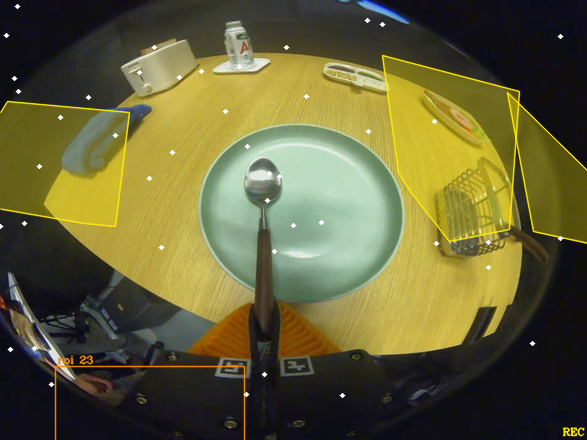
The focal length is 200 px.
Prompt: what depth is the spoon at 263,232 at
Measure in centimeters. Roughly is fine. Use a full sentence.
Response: The estimated depth of the spoon at 263,232 from the camera is 18 cm.

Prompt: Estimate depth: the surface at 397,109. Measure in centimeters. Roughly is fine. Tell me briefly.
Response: The surface at 397,109 sits 31 cm from the camera.

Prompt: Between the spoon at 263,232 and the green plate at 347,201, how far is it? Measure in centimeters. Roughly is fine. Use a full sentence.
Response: As the crow flies, the green plate at 347,201 to the spoon at 263,232 is 10 cm.

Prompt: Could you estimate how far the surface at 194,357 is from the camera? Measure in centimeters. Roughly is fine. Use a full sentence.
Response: Looking through the camera, the surface at 194,357 is about 6 cm away.

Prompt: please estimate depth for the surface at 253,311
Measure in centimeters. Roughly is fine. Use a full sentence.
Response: From the lens, the surface at 253,311 is about 12 cm away.

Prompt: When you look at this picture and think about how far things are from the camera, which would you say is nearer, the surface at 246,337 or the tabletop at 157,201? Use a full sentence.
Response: Between the surface at 246,337 and the tabletop at 157,201, the one that comes first in depth is the surface at 246,337.

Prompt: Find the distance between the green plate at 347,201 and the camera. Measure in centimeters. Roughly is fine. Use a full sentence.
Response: The camera sees the green plate at 347,201 at a depth of 22 cm.

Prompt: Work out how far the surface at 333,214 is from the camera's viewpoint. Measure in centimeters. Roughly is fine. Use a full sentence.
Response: The distance between the camera and the surface at 333,214 comes out to 21 cm.

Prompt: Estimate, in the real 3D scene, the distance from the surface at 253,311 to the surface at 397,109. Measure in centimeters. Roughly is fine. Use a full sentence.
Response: The Euclidean distance from the surface at 253,311 to the surface at 397,109 measures 45 cm.

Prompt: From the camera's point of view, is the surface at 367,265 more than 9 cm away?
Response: Yep

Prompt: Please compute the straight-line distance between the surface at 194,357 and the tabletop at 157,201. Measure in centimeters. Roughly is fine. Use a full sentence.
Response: The estimated distance from the tabletop at 157,201 to the surface at 194,357 is 22 cm.

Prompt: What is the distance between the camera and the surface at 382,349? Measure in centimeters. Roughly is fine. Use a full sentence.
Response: The distance from the camera to the surface at 382,349 is 16 cm.

